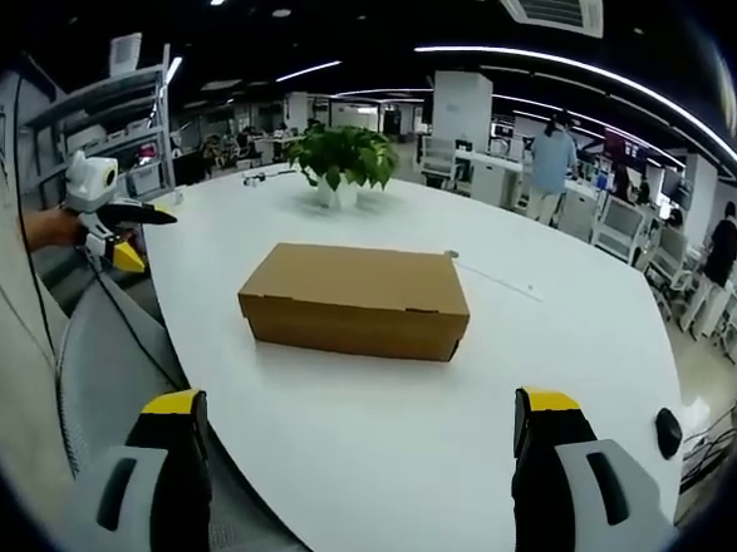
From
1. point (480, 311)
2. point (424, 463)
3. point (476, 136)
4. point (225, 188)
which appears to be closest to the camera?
point (424, 463)

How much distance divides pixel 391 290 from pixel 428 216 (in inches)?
22.87

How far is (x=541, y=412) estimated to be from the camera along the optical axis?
75 millimetres

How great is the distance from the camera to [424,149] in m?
3.208

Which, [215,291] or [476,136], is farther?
[476,136]

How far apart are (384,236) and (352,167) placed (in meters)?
0.262

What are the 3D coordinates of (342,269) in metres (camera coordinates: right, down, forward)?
(-0.038, -0.010, 0.378)

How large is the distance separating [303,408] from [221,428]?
10.8 cm

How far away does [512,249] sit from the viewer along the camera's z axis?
675 mm

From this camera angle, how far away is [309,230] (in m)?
0.727

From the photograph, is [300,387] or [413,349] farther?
[413,349]

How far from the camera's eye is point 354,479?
0.213 m

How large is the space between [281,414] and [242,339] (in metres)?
0.151

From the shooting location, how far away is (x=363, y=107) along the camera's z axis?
5.467 m

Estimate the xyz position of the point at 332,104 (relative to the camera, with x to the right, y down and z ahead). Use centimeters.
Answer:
(-86.3, -422.3, 549.6)

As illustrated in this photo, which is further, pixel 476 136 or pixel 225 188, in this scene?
pixel 476 136

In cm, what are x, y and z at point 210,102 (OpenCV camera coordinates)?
(-382.5, -428.7, 457.5)

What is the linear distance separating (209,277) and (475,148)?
5649mm

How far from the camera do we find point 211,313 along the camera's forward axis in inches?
16.38

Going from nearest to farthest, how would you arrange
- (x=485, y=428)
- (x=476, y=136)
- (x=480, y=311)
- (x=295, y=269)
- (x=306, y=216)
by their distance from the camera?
(x=485, y=428), (x=295, y=269), (x=480, y=311), (x=306, y=216), (x=476, y=136)

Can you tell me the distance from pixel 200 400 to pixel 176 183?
294.8 cm

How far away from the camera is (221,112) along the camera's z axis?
487.7 cm

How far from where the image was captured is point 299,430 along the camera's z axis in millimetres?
258
